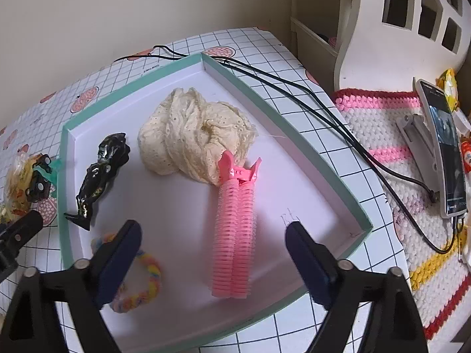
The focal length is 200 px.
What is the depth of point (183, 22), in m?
0.373
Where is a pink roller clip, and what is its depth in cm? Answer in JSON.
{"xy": [234, 240], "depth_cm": 12.5}
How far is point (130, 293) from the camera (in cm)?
13.7
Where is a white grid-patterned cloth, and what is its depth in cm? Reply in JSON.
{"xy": [39, 131], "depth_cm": 31.4}
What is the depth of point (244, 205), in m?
0.138
